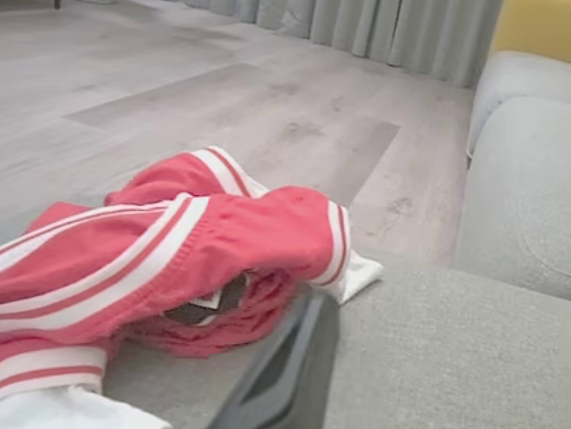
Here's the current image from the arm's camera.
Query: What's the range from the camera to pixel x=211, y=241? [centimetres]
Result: ~31.3 cm
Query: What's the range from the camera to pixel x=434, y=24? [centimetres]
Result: ~363.5 cm
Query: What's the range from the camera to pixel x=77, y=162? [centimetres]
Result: ~158.4 cm
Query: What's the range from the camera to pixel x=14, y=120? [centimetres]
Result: ~174.4 cm
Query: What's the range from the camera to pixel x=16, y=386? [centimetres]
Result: ~28.4 cm
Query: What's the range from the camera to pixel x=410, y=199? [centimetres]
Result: ~174.8 cm
